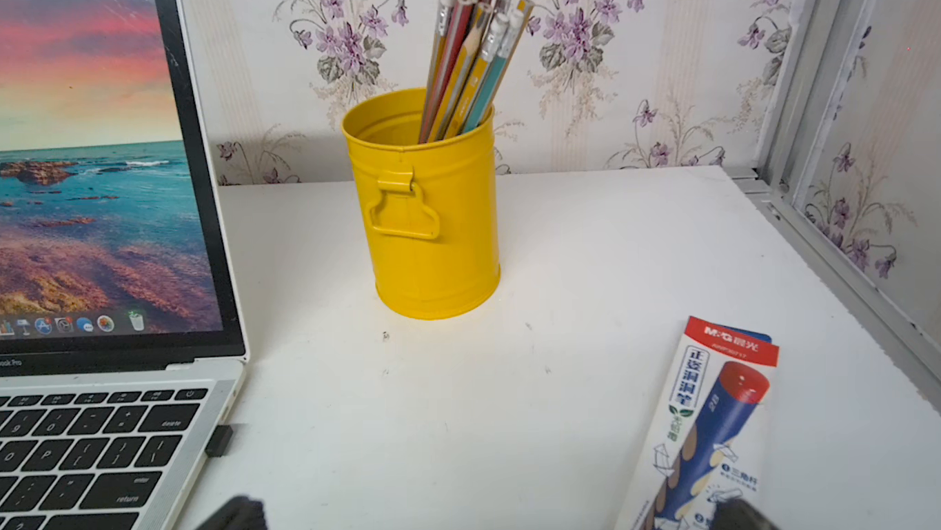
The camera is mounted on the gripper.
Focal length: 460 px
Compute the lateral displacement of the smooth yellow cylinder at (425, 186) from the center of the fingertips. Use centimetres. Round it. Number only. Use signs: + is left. 3
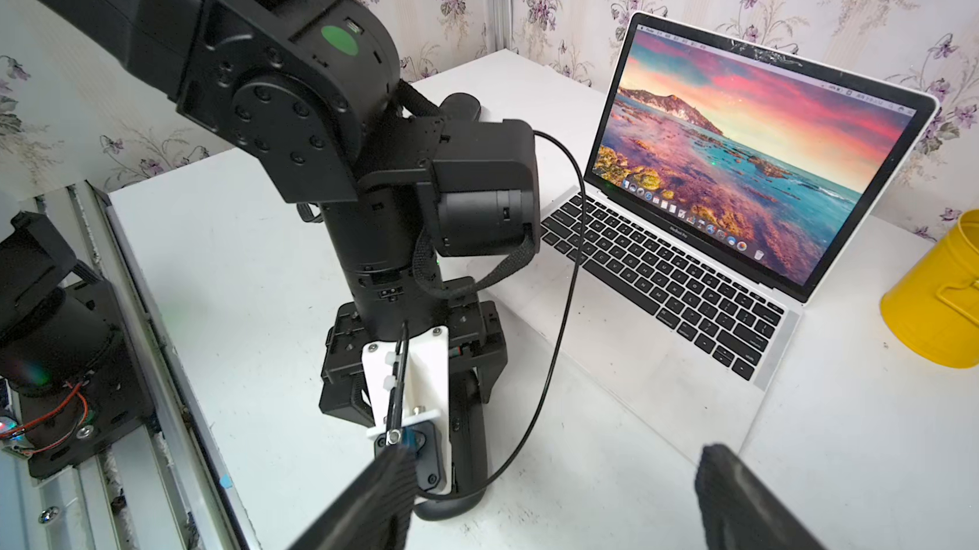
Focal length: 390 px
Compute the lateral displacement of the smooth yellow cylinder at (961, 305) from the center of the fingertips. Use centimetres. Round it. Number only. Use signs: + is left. -36
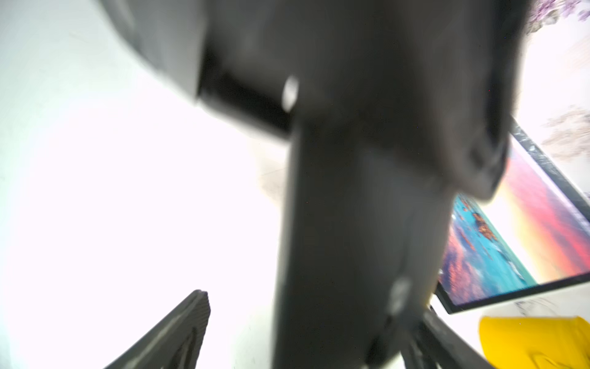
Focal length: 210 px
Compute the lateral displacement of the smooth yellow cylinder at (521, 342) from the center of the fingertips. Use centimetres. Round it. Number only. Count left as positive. -33
